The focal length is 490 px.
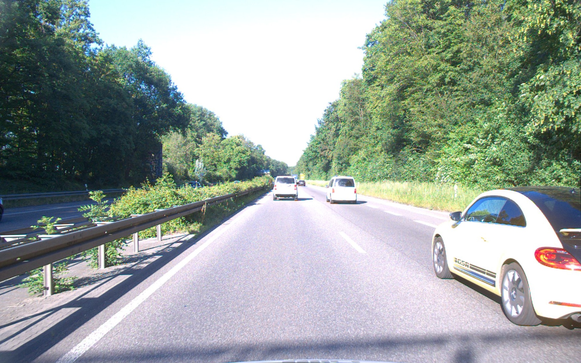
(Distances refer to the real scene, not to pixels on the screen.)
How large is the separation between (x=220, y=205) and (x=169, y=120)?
41825 millimetres

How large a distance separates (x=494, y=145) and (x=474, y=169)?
3577mm

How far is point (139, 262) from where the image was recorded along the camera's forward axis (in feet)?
29.8

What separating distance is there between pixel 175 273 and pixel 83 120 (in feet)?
118

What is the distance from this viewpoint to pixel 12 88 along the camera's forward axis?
38.8m

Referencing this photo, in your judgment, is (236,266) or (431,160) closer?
(236,266)

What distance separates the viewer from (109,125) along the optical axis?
4722 cm

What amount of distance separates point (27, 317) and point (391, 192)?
1447 inches

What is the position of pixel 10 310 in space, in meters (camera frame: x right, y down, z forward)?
(-3.52, 1.55, 6.03)

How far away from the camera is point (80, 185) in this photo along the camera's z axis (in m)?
48.0

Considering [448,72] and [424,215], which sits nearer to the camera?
[424,215]

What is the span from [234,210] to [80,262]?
13.1 m

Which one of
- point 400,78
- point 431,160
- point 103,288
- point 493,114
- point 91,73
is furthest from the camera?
point 91,73

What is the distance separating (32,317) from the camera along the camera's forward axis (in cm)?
553

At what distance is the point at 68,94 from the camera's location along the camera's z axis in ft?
128

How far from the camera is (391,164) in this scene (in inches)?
1992

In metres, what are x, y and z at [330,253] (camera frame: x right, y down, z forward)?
(0.75, 1.52, 10.50)

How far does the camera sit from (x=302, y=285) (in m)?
7.20

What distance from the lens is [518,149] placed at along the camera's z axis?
2374 cm

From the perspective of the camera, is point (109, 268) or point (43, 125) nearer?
point (109, 268)

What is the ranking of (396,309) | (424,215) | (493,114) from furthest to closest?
(493,114)
(424,215)
(396,309)

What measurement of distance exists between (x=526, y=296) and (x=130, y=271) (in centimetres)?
597

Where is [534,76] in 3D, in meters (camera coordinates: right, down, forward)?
(10.42, -4.23, 21.31)
